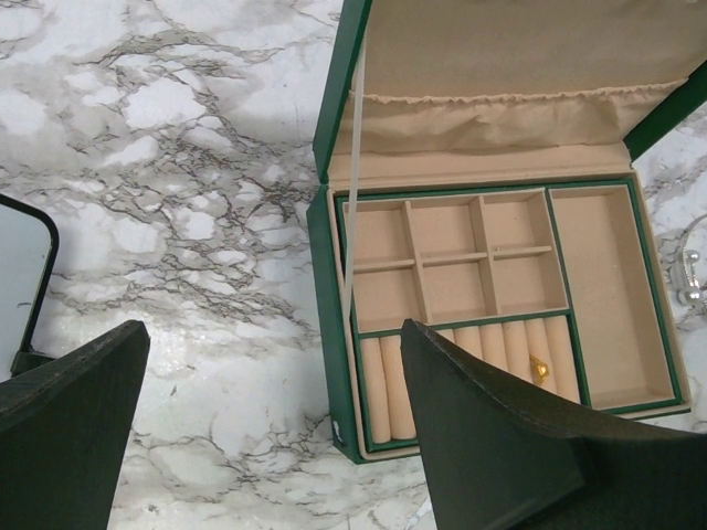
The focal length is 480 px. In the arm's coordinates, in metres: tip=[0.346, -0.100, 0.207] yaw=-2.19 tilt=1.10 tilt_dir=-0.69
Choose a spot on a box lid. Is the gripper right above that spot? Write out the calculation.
Box lid: at (497, 76)
Going straight down, the gripper lands at: (244, 358)
Gap right in the picture ≈ 0.129 m
Gap up in the picture ≈ 0.146 m
Picture right, in the arm's axes = (cos(yaw), sin(yaw)) = (cos(-2.19), sin(-2.19)) = (-0.580, -0.814)
Picture up, in the arm's axes = (-sin(yaw), cos(yaw)) = (0.814, -0.580)
Move = gap right × picture right + gap up × picture up = 0.129 × (-0.580, -0.814) + 0.146 × (0.814, -0.580) = (0.044, -0.190) m
New position = tip + move = (0.346, -0.100) + (0.044, -0.190) = (0.390, -0.290) m
Length of the move = √(0.044² + (-0.190)²) = 0.195 m
Lined up (within 0.02 m)? 0.195 ≥ 0.02, so no
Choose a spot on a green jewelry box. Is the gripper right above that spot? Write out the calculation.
Green jewelry box: at (520, 94)
Going straight down, the gripper lands at: (244, 358)
Gap right in the picture ≈ 0.150 m
Gap up in the picture ≈ 0.143 m
Picture right, in the arm's axes = (cos(yaw), sin(yaw)) = (cos(-2.19), sin(-2.19)) = (-0.580, -0.814)
Picture up, in the arm's axes = (-sin(yaw), cos(yaw)) = (0.814, -0.580)
Move = gap right × picture right + gap up × picture up = 0.150 × (-0.580, -0.814) + 0.143 × (0.814, -0.580) = (0.029, -0.205) m
New position = tip + move = (0.346, -0.100) + (0.029, -0.205) = (0.375, -0.305) m
Length of the move = √(0.029² + (-0.205)²) = 0.207 m
Lined up (within 0.02 m)? 0.207 ≥ 0.02, so no
